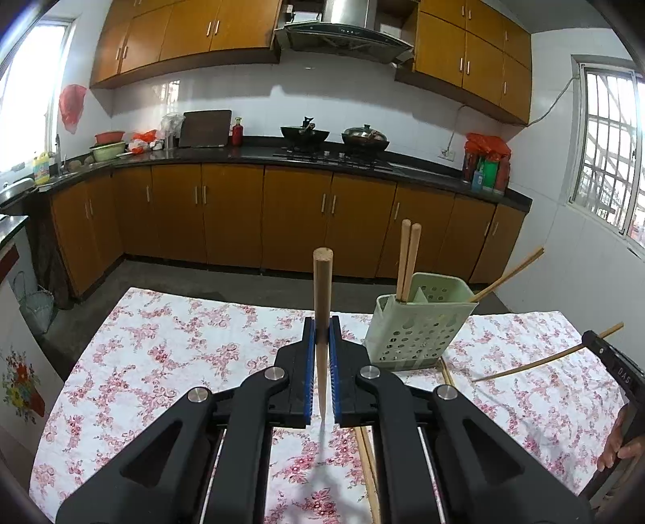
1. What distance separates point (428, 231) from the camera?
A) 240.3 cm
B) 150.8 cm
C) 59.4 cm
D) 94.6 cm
B
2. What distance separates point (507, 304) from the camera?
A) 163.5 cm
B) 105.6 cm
A
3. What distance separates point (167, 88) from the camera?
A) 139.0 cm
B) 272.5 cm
A
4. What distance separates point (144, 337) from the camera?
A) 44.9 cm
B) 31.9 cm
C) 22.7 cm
B
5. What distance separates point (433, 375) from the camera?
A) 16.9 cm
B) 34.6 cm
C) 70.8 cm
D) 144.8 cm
B
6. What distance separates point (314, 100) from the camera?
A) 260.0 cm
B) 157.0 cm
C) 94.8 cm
B
